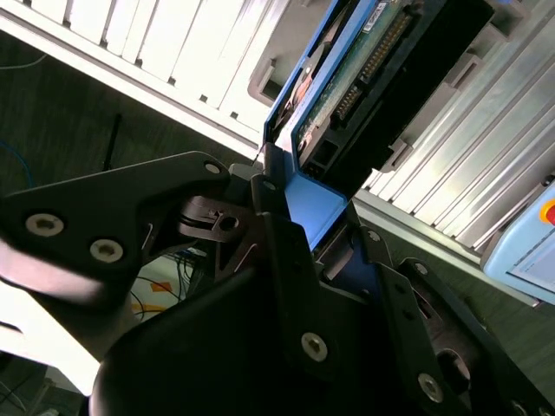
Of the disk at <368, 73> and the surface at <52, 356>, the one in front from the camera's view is the surface at <52, 356>.
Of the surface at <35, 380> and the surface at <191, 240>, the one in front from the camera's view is the surface at <191, 240>.
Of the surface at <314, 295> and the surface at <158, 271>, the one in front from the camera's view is the surface at <314, 295>.
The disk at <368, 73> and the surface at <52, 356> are 4.6 in apart.
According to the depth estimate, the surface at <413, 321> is 3.4 in from the camera.
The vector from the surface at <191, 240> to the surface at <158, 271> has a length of 56.2 in.
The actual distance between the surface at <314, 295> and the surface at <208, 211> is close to 1.8 in.
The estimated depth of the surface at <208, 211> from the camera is 4.2 in.
